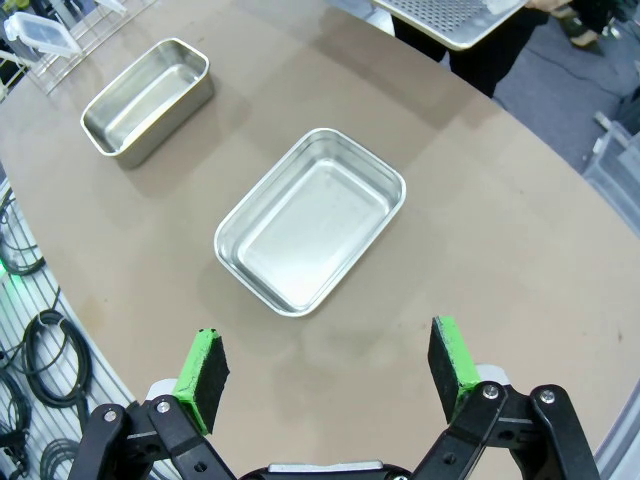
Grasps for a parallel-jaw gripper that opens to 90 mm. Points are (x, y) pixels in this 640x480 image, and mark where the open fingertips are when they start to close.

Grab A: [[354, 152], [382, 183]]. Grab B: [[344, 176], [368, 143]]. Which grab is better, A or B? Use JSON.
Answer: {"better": "B", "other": "too_narrow"}

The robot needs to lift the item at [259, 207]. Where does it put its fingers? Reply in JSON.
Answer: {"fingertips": [[256, 174], [288, 200]]}

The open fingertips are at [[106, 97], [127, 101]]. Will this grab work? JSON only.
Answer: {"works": true}

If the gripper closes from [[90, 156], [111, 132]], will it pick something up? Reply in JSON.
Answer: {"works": true}

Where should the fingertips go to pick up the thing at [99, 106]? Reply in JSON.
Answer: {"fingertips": [[178, 67], [199, 48]]}

